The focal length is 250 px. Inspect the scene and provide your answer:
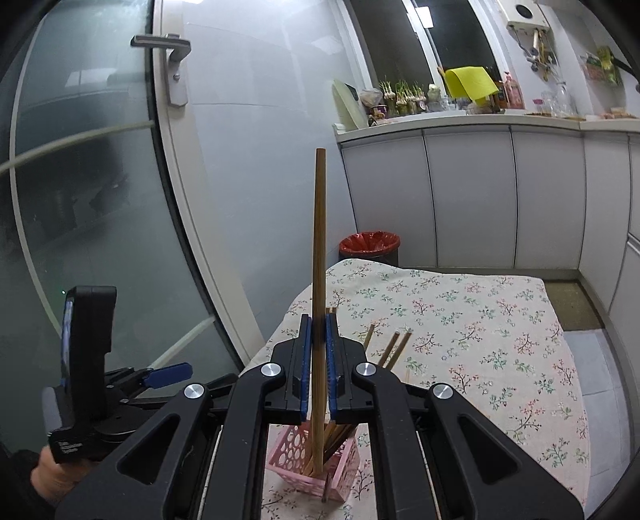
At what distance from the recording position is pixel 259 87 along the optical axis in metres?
0.630

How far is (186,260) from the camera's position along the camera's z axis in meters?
0.381

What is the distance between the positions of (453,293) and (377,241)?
59.9 centimetres

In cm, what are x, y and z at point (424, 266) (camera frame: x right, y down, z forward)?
(50.9, 2.2, 113.2)

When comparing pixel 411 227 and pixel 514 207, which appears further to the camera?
pixel 411 227

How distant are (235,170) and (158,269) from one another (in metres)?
0.363

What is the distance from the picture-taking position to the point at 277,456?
0.625 feet

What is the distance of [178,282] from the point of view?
36.6cm

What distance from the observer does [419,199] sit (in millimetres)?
1012

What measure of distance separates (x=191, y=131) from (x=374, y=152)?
2.834ft

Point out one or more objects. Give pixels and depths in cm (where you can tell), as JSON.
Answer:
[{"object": "glass door", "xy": [79, 180]}, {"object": "single brown chopstick", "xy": [318, 256], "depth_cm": 13.5}, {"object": "pink perforated basket", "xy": [293, 452], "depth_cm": 21.8}, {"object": "red liner", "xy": [370, 245]}, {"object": "floral cloth", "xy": [480, 340], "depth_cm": 36.7}]

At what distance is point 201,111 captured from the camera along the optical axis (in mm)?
474

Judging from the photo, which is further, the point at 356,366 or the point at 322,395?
the point at 322,395

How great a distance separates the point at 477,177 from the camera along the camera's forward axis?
83.6 cm

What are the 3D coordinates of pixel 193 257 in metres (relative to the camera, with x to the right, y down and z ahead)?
(-0.217, -0.007, 0.384)

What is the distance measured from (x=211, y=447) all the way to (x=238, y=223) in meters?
0.607

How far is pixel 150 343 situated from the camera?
1.006 feet

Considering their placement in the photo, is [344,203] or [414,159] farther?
[344,203]
